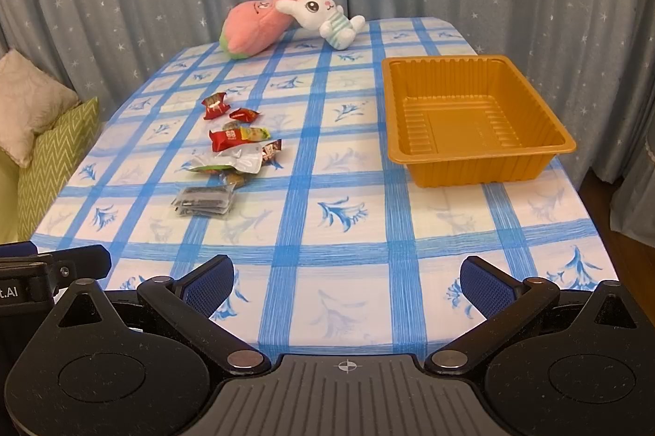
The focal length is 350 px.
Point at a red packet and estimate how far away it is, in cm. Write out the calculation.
Location: (229, 138)
Opposite edges: (211, 142), (269, 132)
Apparent size = √((269 − 211)² + (142 − 132)²) = 59 px
True size ≈ 8.9 cm
Distance = focal length × true size ÷ apparent size = 350 × 8.9 ÷ 59 = 52.8 cm
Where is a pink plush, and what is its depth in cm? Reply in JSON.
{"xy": [254, 27], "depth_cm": 72.2}
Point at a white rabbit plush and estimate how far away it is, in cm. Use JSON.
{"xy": [322, 16], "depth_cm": 69.8}
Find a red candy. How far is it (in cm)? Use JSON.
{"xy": [215, 104], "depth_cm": 57.9}
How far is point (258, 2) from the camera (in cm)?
75.1
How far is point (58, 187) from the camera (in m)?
0.815
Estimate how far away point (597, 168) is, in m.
1.306
